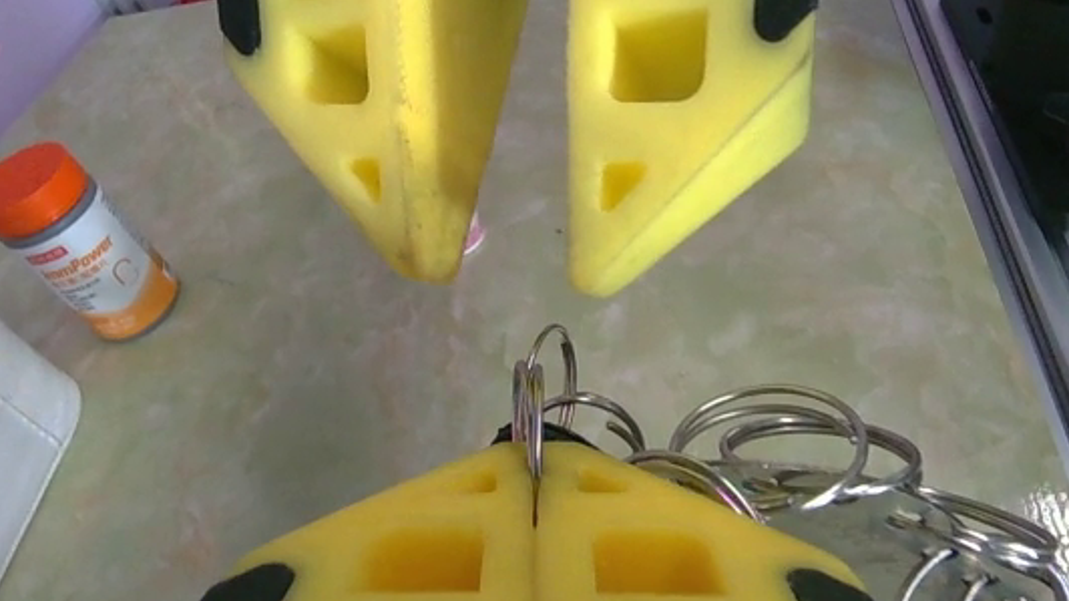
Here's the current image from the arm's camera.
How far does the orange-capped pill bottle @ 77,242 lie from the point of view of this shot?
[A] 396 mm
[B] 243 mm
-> A
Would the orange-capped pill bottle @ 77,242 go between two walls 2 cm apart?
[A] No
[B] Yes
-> A
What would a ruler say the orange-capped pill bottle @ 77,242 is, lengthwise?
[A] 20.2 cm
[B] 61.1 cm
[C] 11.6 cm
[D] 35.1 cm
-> C
